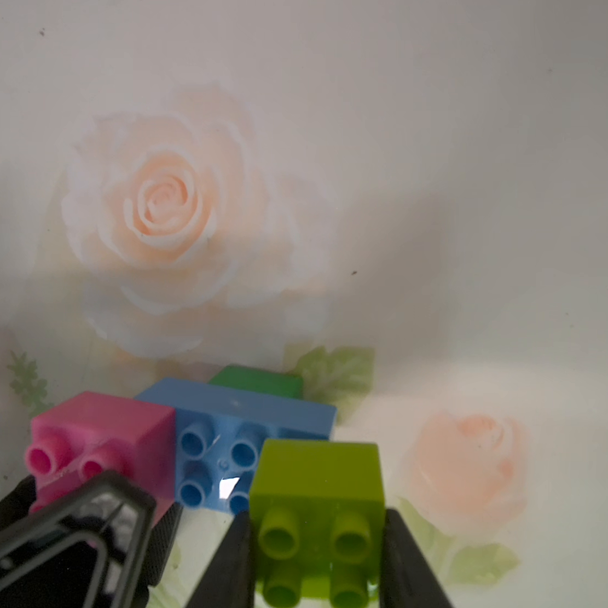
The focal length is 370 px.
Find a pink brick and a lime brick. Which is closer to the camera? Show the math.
Pink brick: at (101, 432), depth ≈ 10.2 cm
Lime brick: at (316, 493), depth ≈ 8.2 cm
Depths: 8.2 < 10.2
Closer: lime brick
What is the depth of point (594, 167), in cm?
11.8
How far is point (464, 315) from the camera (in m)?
0.134
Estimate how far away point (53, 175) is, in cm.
16.2
